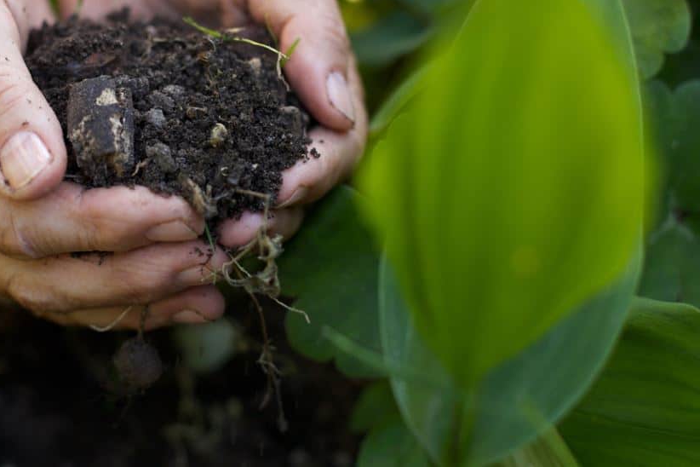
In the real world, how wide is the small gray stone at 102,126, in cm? The small gray stone at 102,126 has a width of 2.2 cm.
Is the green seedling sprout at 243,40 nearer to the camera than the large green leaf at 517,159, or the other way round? In the comparison between the large green leaf at 517,159 and the green seedling sprout at 243,40, the closer to the camera is the large green leaf.
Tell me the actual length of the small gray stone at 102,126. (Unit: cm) The estimated length of the small gray stone at 102,126 is 3.6 cm.
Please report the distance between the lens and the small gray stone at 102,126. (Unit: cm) The small gray stone at 102,126 lies at roughly 38.8 cm from the camera.
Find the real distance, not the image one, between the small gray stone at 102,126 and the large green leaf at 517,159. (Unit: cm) The straight-line distance between the small gray stone at 102,126 and the large green leaf at 517,159 is 15.3 cm.
